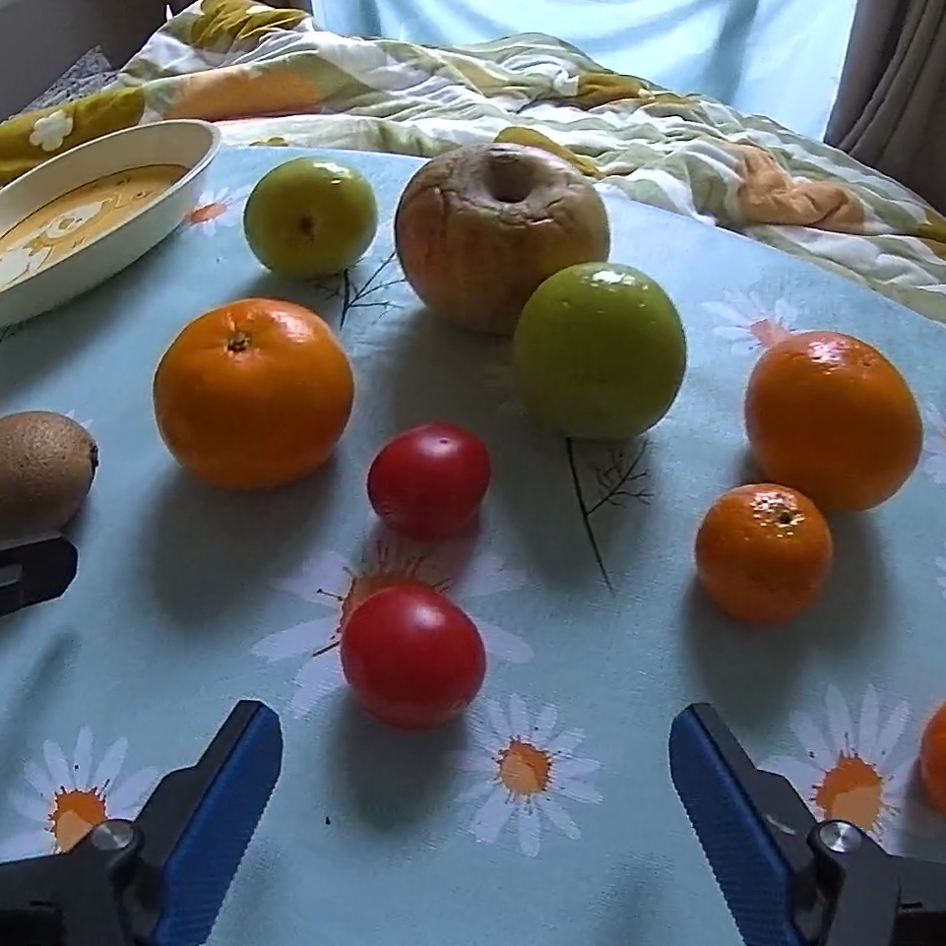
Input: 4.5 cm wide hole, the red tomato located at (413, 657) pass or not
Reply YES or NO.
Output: YES.
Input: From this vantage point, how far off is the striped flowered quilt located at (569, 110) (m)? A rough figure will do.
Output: 0.81 m.
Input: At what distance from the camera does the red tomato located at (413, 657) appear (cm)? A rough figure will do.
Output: 12 cm.
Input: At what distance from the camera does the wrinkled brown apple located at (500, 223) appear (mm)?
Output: 161 mm.
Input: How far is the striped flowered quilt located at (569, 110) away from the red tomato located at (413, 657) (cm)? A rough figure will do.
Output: 105 cm.
